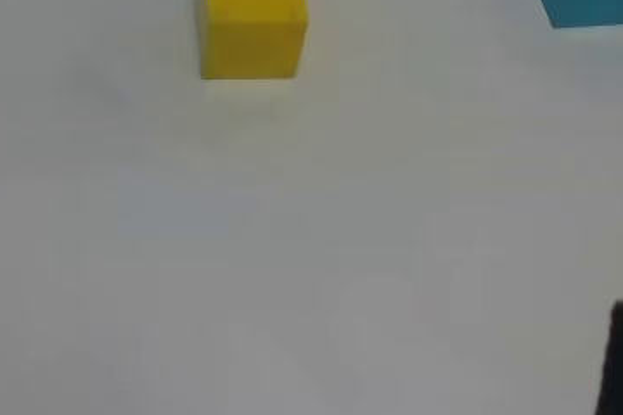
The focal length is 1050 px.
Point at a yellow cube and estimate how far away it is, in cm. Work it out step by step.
Location: (253, 14)
Opposite edges: (199, 12), (307, 12)
Size in the image = 307 − 199 = 108 px
Actual size ≈ 4.2 cm
Depth = focal length × actual size / size in the image = 1050 × 4.2 / 108 = 40.8 cm
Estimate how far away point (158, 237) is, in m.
0.396
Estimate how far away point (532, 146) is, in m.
0.434
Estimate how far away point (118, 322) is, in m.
0.374
